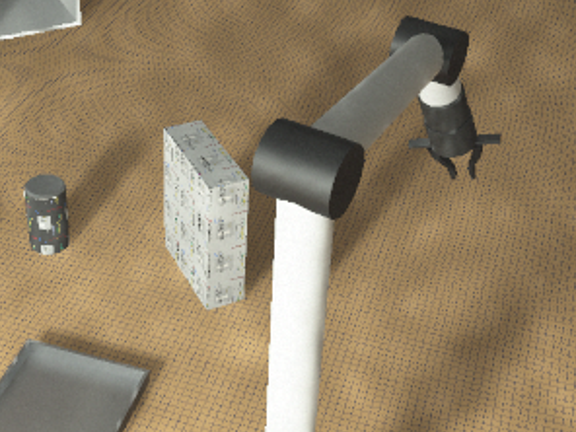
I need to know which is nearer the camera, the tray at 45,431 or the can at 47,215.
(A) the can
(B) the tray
(B)

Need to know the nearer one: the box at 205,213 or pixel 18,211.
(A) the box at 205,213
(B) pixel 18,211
(A)

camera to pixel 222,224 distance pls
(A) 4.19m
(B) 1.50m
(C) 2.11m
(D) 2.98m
(B)

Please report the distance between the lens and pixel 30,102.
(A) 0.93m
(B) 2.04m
(B)

